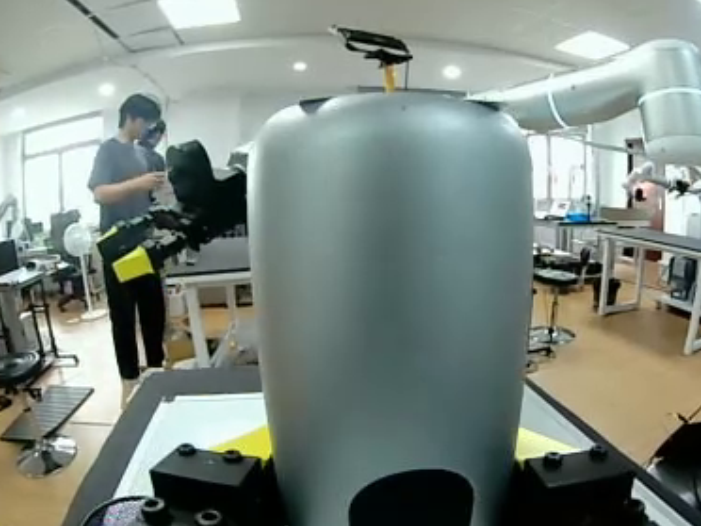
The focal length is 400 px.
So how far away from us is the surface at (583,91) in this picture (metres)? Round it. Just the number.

0.50

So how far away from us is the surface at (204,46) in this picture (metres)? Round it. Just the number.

3.25

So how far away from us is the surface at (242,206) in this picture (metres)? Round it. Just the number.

0.45

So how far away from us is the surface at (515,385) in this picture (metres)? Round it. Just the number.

0.07

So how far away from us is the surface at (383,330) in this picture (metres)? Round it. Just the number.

0.07

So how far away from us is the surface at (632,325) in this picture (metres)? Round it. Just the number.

2.65

